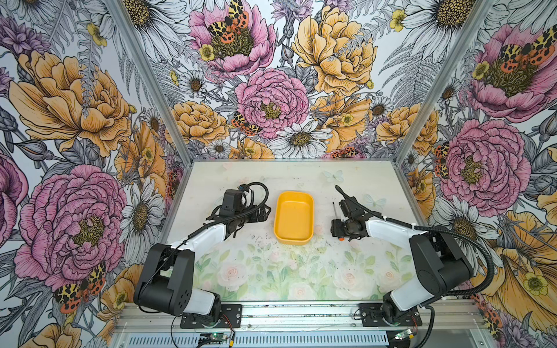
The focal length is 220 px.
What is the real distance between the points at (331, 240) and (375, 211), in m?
0.296
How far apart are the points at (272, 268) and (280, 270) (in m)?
0.035
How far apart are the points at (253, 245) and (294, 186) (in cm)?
36.2
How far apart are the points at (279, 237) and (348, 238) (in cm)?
30.5
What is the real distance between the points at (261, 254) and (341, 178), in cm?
57.4
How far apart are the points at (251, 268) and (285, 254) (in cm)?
14.5
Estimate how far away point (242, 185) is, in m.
0.848
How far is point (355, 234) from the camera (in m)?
0.857
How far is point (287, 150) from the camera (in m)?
1.240
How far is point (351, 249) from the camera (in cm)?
91.1
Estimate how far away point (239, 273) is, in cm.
85.3
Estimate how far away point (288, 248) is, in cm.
91.3
